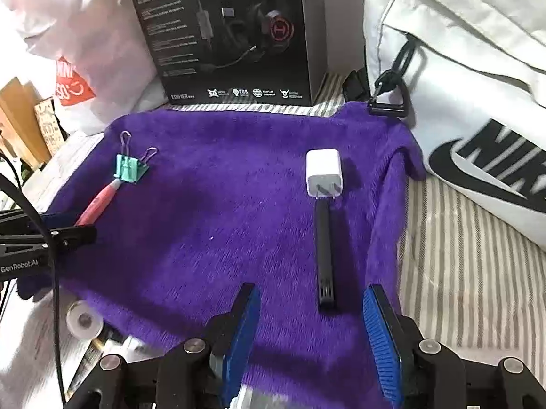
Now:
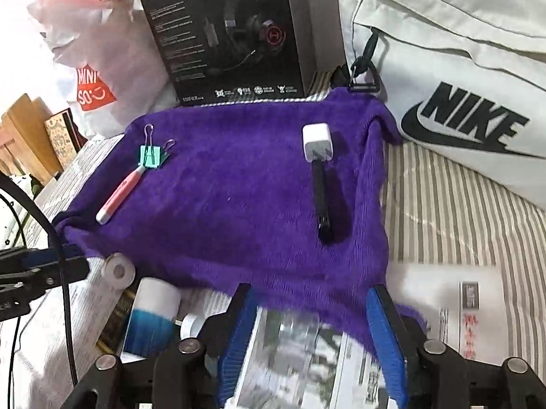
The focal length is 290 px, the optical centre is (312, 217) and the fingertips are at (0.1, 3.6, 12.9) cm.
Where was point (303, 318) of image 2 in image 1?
[294, 407]
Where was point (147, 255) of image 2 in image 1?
[116, 301]
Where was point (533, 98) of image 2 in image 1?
out of view
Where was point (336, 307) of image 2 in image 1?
[333, 405]
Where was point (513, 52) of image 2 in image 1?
out of view
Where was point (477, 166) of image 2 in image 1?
[511, 219]
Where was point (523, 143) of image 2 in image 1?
out of view
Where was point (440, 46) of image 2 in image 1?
[492, 70]
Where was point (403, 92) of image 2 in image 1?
[438, 123]
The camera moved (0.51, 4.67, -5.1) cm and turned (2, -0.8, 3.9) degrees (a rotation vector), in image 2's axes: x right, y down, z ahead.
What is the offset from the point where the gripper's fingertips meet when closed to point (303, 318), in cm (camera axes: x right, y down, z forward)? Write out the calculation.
Match in image 1: (294, 407)
Lens distortion: too large to triangulate
Depth: about 19.5 cm
Right of the camera: about -0.6 cm
Down from the camera: about 7.1 cm
Offset = (right, down, depth) - fingertips = (-0.6, 7.1, 19.5) - (0.1, 3.6, 12.9) = (-0.7, 3.5, 6.6) cm
If I closed now, would that point be between the fingertips? no
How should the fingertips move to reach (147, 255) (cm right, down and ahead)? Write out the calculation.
Match in image 1: (116, 301)
Lens distortion: too large to triangulate
Depth: about 19.8 cm
Right of the camera: about -12.8 cm
Down from the camera: about 2.9 cm
Offset = (right, down, depth) - fingertips = (-12.8, 2.9, 19.8) - (0.1, 3.6, 12.9) = (-12.9, -0.7, 6.9) cm
If I closed now, would that point be between the fingertips? no
